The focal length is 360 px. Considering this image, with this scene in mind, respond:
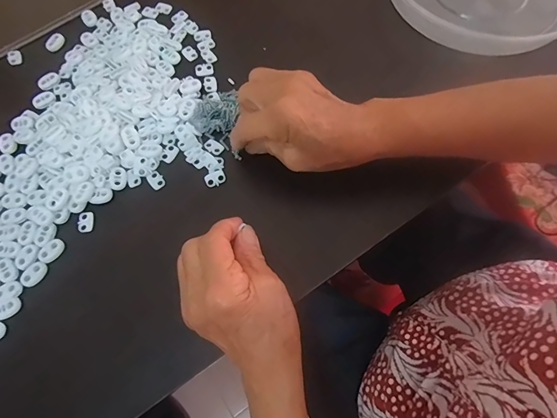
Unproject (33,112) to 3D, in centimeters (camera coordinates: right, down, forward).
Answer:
(-25.0, -9.9, 36.3)

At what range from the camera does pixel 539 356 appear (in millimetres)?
221

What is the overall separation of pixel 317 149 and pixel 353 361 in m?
0.290

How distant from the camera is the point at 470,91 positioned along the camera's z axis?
0.905 feet

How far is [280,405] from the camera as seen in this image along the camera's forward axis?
23.7 cm

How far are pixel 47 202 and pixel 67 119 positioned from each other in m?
0.083

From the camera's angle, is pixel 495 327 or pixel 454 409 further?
pixel 495 327

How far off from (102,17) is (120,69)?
9.3 cm

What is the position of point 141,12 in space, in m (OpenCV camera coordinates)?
(-0.158, -0.226, 0.410)

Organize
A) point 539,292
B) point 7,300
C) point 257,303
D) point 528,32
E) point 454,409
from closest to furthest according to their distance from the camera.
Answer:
point 257,303 → point 454,409 → point 7,300 → point 539,292 → point 528,32

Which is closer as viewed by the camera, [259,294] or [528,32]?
[259,294]

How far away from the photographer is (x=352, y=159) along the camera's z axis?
27.8 centimetres

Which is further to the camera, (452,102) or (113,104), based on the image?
(113,104)

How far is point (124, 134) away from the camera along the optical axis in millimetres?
336

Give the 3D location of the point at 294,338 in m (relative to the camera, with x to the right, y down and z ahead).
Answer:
(0.011, 0.090, 0.245)

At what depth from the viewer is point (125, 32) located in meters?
0.393

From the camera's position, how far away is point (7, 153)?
34.7 cm

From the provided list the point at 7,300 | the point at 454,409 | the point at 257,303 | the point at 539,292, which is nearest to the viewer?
the point at 257,303

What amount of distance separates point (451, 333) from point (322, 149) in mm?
220

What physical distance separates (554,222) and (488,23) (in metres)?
0.418

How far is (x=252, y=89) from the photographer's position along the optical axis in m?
0.293

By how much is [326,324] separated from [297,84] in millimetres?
304

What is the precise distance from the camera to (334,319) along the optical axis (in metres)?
0.454
